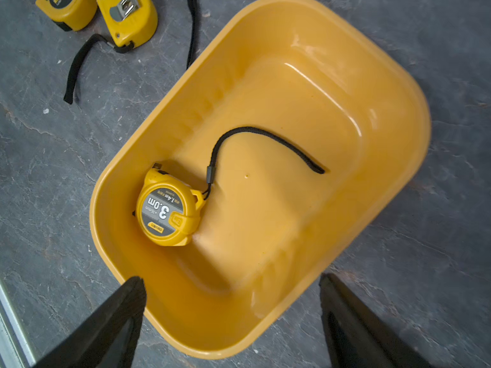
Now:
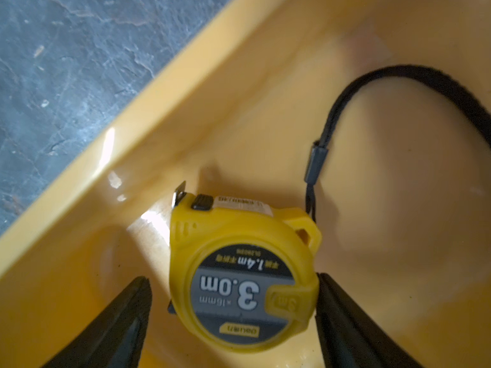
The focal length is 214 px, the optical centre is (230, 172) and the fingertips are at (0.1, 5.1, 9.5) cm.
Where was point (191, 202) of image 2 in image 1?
[159, 170]
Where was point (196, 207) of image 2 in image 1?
[160, 172]
